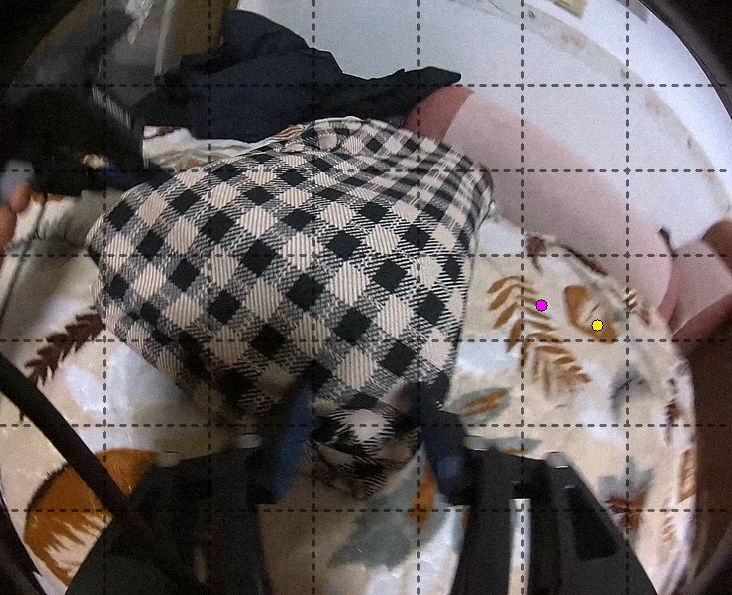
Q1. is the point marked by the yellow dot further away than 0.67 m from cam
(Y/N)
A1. N.

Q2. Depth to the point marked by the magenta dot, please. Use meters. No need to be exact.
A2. Roughly 0.28 m.

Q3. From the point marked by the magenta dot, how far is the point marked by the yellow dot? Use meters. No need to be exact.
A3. Roughly 0.14 m.

